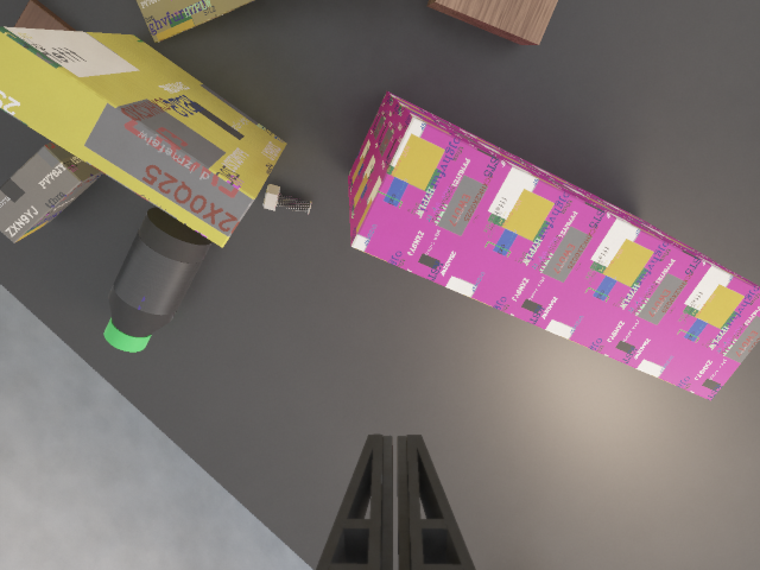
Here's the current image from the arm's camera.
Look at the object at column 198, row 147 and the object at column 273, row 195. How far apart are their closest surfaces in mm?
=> approx. 5 mm
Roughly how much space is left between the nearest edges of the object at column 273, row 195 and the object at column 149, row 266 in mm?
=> approx. 42 mm
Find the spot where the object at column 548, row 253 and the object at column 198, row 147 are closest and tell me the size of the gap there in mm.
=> approx. 47 mm
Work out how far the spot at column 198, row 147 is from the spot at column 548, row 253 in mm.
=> approx. 168 mm
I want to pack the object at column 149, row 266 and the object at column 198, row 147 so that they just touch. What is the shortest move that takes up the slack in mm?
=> approx. 54 mm
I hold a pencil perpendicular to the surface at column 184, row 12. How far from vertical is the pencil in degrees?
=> approx. 26°
